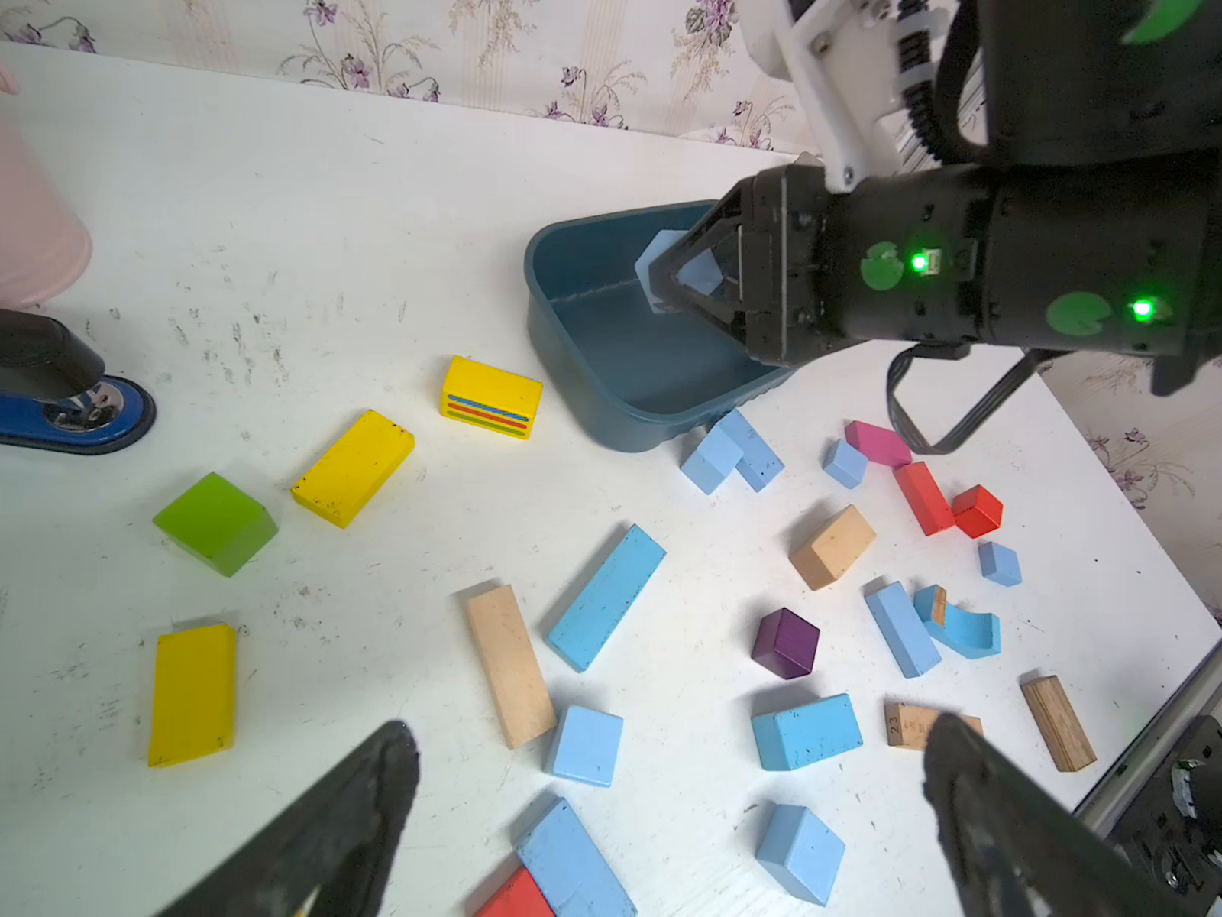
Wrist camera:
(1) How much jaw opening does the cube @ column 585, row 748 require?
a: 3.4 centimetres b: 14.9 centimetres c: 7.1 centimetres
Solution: a
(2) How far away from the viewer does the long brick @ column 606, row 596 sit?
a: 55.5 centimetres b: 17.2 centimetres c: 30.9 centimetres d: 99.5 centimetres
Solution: c
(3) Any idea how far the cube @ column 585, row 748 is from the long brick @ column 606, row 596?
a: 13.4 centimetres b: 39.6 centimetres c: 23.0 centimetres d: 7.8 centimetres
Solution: d
